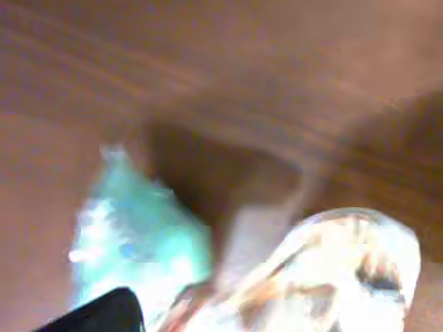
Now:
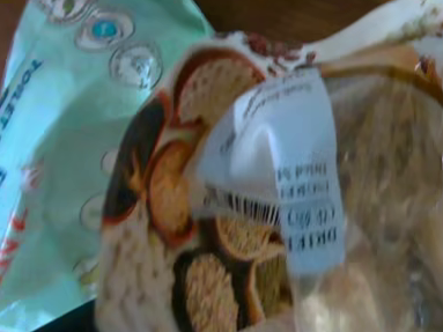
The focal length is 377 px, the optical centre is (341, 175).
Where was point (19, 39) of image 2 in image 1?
[90, 248]
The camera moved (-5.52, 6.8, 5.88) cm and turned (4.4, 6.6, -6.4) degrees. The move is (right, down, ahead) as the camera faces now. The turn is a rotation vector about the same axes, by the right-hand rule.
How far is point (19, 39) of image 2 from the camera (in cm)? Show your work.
Same point in image 1: (90, 248)
Lens distortion: too large to triangulate
Estimated depth ≈ 9.7 cm
